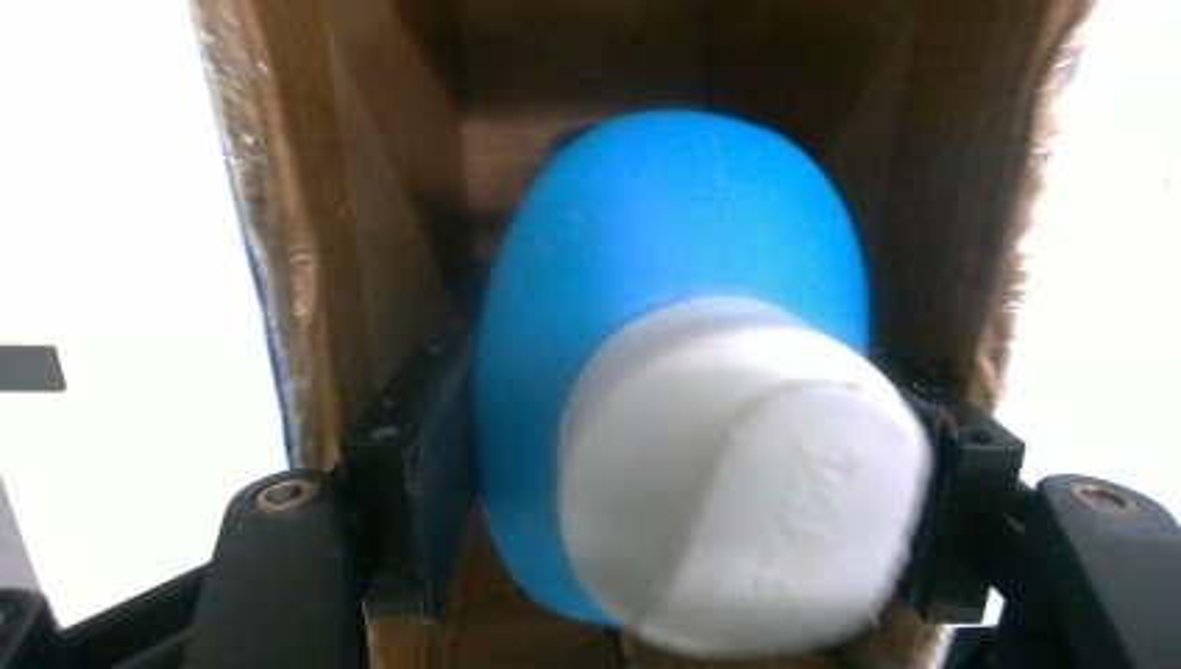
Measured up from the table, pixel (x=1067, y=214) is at 0 millimeters.
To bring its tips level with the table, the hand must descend 140 millimeters.
